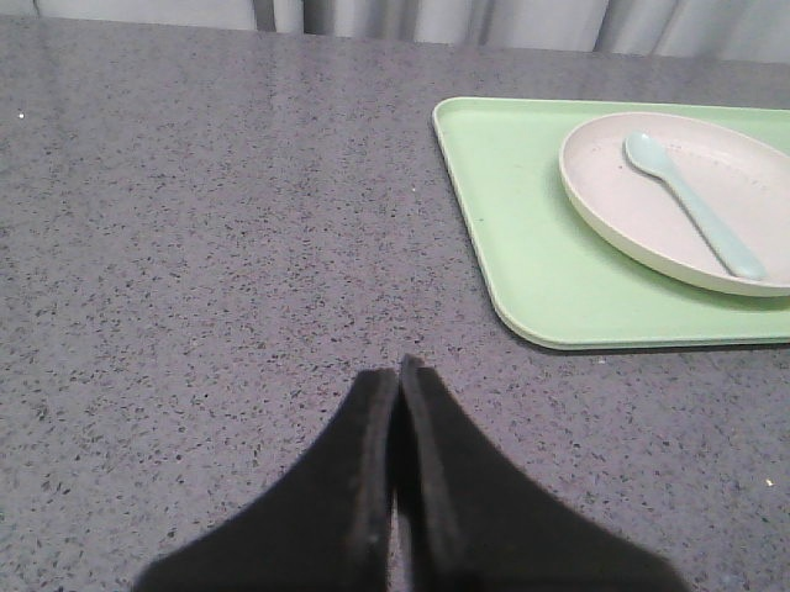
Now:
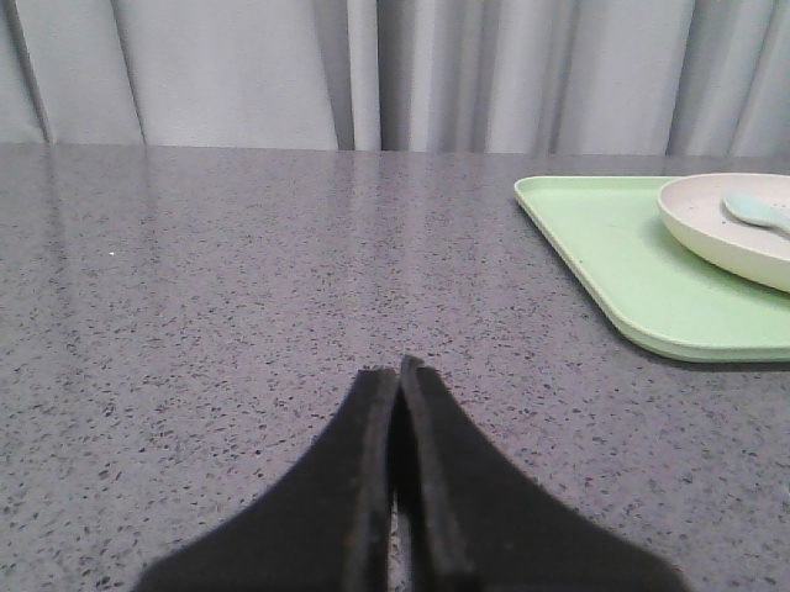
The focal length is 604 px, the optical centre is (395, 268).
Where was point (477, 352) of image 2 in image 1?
[374, 335]
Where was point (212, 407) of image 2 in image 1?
[136, 408]
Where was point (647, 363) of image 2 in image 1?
[515, 346]
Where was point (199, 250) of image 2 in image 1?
[111, 197]
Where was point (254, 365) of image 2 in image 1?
[172, 355]
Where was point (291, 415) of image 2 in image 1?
[207, 414]
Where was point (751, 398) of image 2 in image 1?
[589, 386]
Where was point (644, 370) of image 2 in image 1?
[511, 355]
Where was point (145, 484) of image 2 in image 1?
[83, 493]
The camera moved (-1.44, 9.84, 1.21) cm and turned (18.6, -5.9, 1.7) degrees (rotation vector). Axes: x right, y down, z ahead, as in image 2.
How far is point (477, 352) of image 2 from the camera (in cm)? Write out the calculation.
Match in image 1: (374, 335)
Lens distortion: small
With the camera's turn undone = (374, 335) rotated by (-18.6, 5.9, -1.7) degrees = (443, 549)
Disparity in y = 549 - 352 = 197 px
Pixels from centre = 549 - 268 = 281 px
Depth = (focal length * move down - pixels from centre * move ahead) / disparity = (604 * 9.84 - 281 * 1.21) / 197 = (5943.36 - 340.01) / 197 = 5603.35 / 197 = 28.4 cm
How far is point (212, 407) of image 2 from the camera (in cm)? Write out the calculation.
Match in image 1: (136, 408)
Lens distortion: small
With the camera's turn undone = (136, 408) rotated by (-18.6, 5.9, -1.7) degrees = (184, 637)
Disparity in y = 637 - 407 = 230 px
Pixels from centre = 637 - 268 = 369 px
Depth = (focal length * move down - pixels from centre * move ahead) / disparity = (604 * 9.84 - 369 * 1.21) / 230 = (5943.36 - 446.49) / 230 = 5496.87 / 230 = 23.9 cm
